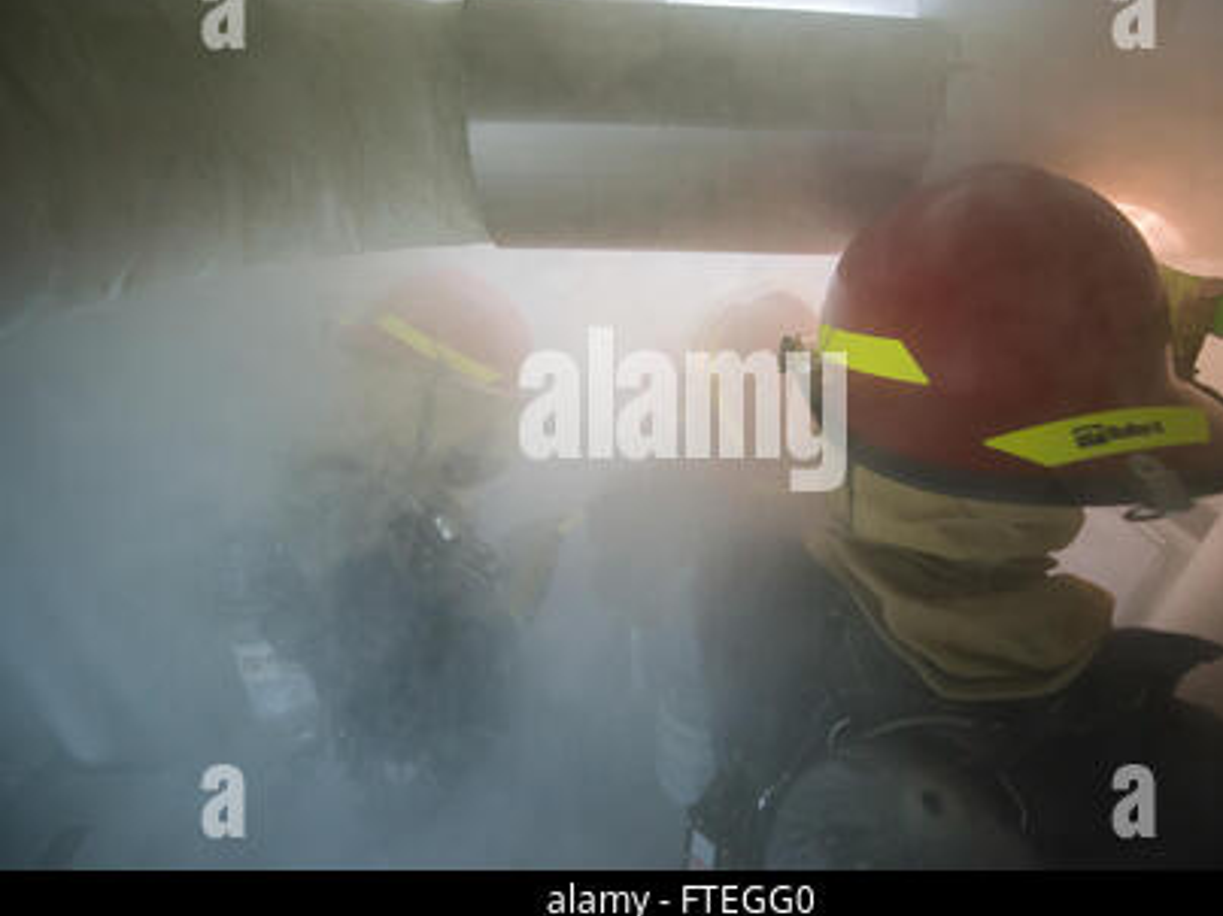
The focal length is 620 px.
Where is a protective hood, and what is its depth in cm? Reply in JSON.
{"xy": [963, 586], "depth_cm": 44.6}
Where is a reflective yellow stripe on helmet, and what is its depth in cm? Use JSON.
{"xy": [1103, 435], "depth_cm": 39.5}
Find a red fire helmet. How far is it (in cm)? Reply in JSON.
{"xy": [1027, 353], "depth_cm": 40.0}
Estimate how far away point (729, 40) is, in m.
0.428
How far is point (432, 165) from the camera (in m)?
0.462
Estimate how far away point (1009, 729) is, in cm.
41.5
